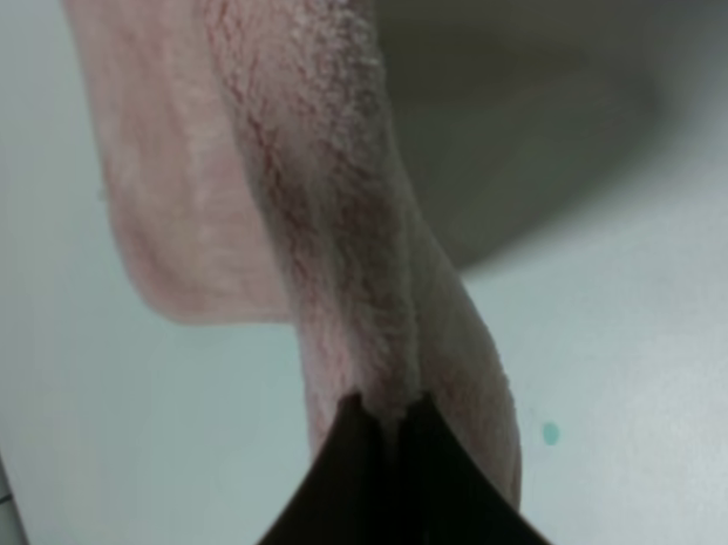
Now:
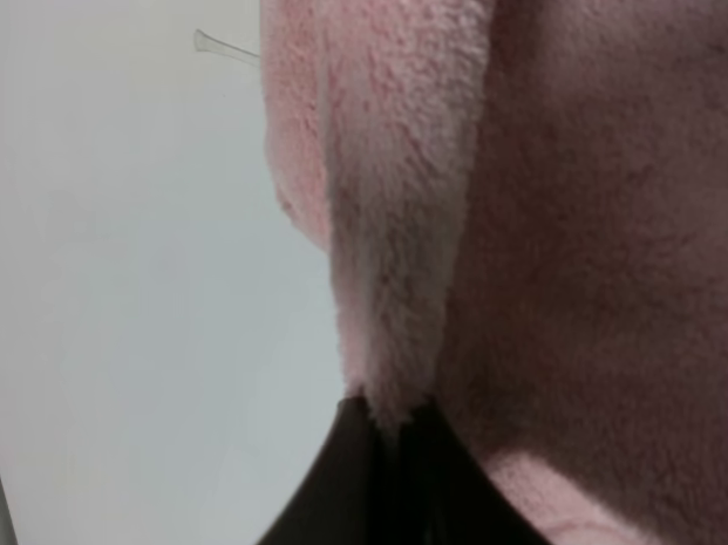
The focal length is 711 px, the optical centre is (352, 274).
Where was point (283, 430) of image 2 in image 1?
[192, 418]
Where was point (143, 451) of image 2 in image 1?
[116, 453]
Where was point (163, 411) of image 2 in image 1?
[124, 421]
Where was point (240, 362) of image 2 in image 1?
[163, 377]
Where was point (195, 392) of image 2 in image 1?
[140, 402]
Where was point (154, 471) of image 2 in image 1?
[124, 466]
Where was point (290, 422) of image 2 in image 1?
[195, 411]
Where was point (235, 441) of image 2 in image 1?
[167, 432]
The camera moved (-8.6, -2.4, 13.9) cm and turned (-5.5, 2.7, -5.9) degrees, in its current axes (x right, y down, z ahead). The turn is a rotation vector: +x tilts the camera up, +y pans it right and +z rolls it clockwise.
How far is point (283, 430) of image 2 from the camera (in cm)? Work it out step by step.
Match in image 1: (192, 418)
Lens distortion: small
Corrected for the turn = (192, 418) rotated by (5.5, -2.7, 5.9) degrees = (148, 331)
Shift in x = 148 - 283 = -135 px
Pixels from centre = 148 - 352 = -204 px
Depth = (focal length * move right - pixels from centre * move ahead) / shift = (711 * (-8.6) - (-204) * 13.9) / (-135) = (-6114.6 - (-2835.6)) / (-135) = -3279 / (-135) = 24.3 cm
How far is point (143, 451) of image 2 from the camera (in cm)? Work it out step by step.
Match in image 1: (116, 453)
Lens distortion: small
Corrected for the turn = (116, 453) rotated by (5.5, -2.7, 5.9) degrees = (69, 358)
Shift in y = 358 - 451 = -93 px
Pixels from centre = 358 - 274 = 84 px
Depth = (focal length * move down - pixels from centre * move ahead) / shift = (711 * (-2.4) - 84 * 13.9) / (-93) = (-1706.4 - 1167.6) / (-93) = -2874 / (-93) = 30.9 cm
